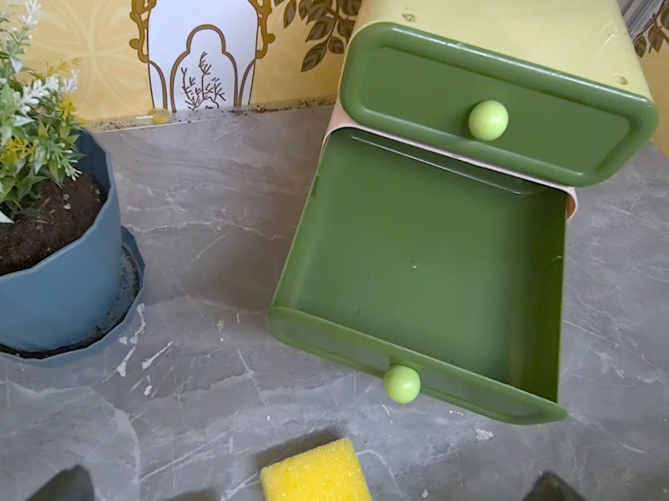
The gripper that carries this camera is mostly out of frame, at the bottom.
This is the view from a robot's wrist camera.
(1) Determine if the end effector, advanced 10 cm along its pointing direction, would still be short of the round light green knob at [489, 116]. Return a boolean.
Solution: true
(2) Where's the round light green knob at [489, 116] relative to the claw, left or right?
Solution: right
